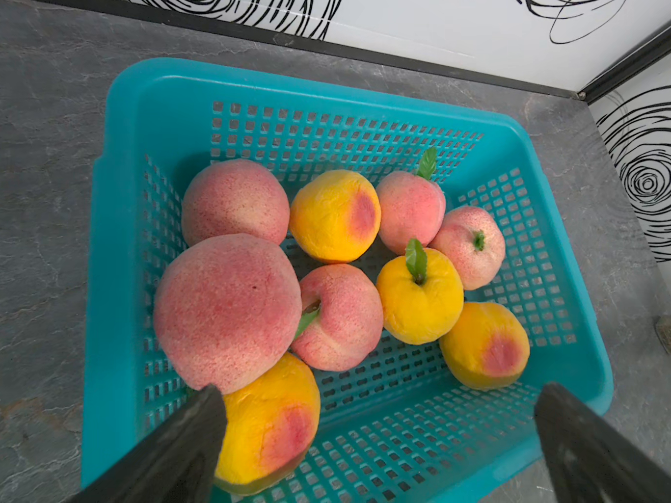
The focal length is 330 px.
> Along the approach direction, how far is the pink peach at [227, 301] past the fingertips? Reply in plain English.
The pink peach at [227, 301] lies ahead of the gripper tips, along the gripper axis, by 0.058 m.
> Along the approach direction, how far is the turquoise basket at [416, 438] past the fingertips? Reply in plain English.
The turquoise basket at [416, 438] lies ahead of the gripper tips, along the gripper axis, by 0.081 m.
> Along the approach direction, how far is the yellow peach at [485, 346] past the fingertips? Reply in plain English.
The yellow peach at [485, 346] lies ahead of the gripper tips, along the gripper axis, by 0.138 m.
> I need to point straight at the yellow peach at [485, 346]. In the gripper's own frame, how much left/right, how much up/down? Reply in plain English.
The alignment correction needed for the yellow peach at [485, 346] in the gripper's own frame is 0.090 m to the right and 0.133 m down.
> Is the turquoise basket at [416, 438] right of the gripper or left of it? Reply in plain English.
To grasp the turquoise basket at [416, 438], the jaws have to slide right.
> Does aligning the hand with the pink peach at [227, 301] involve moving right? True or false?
False
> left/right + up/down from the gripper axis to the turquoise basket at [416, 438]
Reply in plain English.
In the end effector's frame, pointing the fingers straight at the turquoise basket at [416, 438] calls for a shift of 0.027 m to the right and 0.156 m down.
